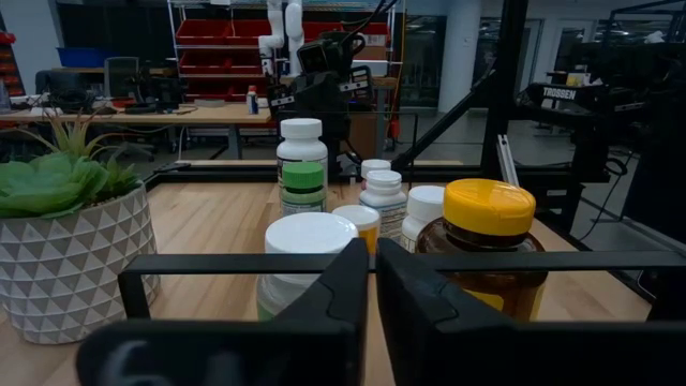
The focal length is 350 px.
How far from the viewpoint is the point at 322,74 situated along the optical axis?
555 millimetres

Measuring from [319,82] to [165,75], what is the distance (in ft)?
11.941

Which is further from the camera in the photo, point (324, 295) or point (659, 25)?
point (659, 25)

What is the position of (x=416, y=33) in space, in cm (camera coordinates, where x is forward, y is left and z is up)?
(497.4, -102.5, 234.3)

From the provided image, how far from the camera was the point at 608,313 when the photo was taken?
0.369m

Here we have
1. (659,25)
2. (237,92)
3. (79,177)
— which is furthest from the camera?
(659,25)

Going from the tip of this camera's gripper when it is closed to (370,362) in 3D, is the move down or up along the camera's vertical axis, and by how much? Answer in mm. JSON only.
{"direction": "down", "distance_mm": 101}

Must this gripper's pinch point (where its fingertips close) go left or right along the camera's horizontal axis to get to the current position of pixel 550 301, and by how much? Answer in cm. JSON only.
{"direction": "right", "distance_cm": 22.0}

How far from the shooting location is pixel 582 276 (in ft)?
1.430

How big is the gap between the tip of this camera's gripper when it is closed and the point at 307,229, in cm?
8.1

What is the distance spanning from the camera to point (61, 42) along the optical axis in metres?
3.887

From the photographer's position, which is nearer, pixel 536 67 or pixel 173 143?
pixel 173 143

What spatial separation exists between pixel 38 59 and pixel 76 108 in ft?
7.913

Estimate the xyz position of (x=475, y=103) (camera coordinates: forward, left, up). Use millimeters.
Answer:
(740, -278, 199)

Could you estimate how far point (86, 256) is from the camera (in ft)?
0.984

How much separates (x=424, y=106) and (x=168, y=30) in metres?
3.525

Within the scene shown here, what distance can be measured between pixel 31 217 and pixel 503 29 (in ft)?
2.561

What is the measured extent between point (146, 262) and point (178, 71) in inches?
157.21

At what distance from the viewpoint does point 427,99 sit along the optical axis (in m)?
5.238

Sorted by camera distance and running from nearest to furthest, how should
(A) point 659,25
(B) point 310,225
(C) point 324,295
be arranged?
(C) point 324,295 → (B) point 310,225 → (A) point 659,25

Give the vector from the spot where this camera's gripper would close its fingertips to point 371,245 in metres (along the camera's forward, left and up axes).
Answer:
(0.210, -0.014, -0.025)

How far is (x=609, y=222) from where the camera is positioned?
2759mm

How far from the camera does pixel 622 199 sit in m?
3.118

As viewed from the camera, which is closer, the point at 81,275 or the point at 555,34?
the point at 81,275

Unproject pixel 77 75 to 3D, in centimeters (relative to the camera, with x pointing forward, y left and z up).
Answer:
(316.0, 246.4, 111.4)

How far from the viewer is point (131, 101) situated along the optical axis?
2685 mm

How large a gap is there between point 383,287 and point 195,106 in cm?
278.7
